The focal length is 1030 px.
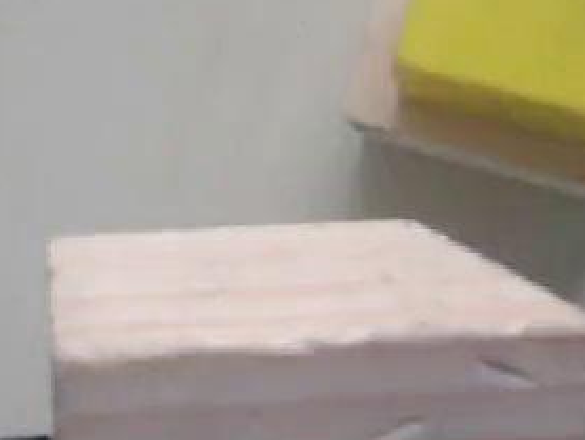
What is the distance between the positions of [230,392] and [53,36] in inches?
10.50

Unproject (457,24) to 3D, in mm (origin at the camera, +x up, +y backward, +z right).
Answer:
(34, -179, 28)

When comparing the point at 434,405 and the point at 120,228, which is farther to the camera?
the point at 120,228

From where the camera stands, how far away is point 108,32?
13.02 inches

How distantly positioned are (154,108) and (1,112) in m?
0.051

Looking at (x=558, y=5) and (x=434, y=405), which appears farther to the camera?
(x=558, y=5)

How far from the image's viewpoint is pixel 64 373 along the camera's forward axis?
84 millimetres

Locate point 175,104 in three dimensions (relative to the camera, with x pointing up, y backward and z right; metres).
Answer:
(0.037, -0.328, -0.037)

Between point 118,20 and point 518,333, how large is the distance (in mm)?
261

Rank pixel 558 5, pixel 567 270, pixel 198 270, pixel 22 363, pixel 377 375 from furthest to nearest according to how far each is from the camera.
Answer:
pixel 22 363 → pixel 567 270 → pixel 558 5 → pixel 198 270 → pixel 377 375

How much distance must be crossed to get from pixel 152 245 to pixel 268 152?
193 millimetres

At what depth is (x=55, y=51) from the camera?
333mm

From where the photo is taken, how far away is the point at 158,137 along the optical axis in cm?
32.9

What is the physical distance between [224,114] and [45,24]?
0.213 ft

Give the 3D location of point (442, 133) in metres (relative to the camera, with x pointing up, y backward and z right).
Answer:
(0.020, -0.241, 0.035)

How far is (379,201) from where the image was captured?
0.321m

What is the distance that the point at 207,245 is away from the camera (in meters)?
0.132

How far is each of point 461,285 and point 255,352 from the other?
0.030 m

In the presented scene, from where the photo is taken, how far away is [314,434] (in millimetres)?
89

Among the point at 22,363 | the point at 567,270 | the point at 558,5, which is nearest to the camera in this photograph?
the point at 558,5

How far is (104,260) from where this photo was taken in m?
0.124

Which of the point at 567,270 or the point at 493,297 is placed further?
the point at 567,270

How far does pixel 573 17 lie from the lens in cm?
17.7
